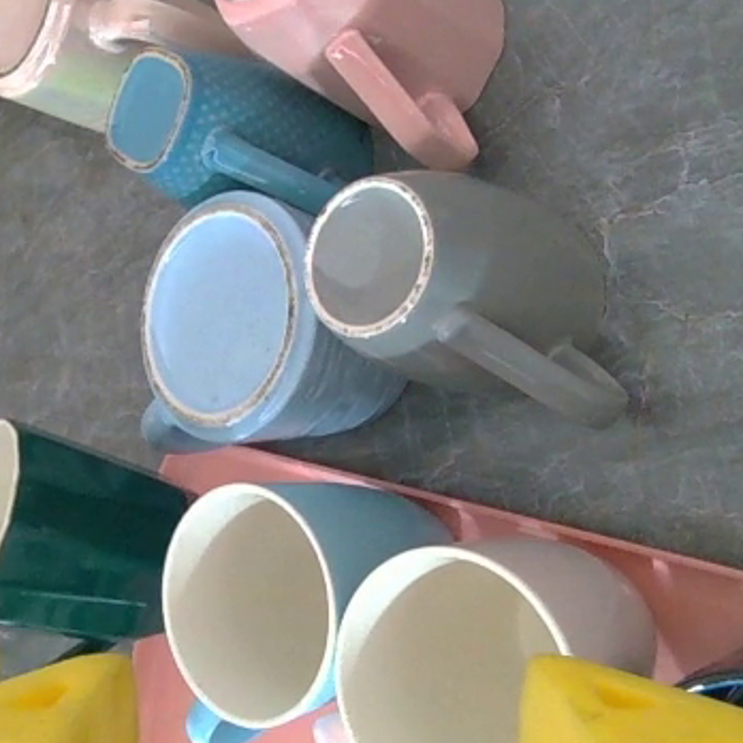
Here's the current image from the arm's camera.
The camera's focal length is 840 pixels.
Seen from the camera, would moving rightward make the gripper's sideways miss of the light blue mug located at 206,124 worse? Return JSON. -> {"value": "yes"}
If this picture were rotated 90 degrees clockwise, which of the pale blue mug located at 267,562 or the light blue mug located at 206,124 would be further left? Return JSON. -> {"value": "the pale blue mug"}
Suppose a calibration error shifted a marker from the light blue mug located at 206,124 to the green mug located at 50,541. In which direction is the shift, left or right? Return JSON. -> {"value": "left"}
Pushing a blind up over this picture from the bottom, which disappears first: the light blue mug located at 206,124 or the green mug located at 50,541? Return JSON. -> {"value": "the green mug"}
Suppose the planner flips the frame vertically. Which side, left or right, holds the green mug located at 50,541? Return JSON. -> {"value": "left"}
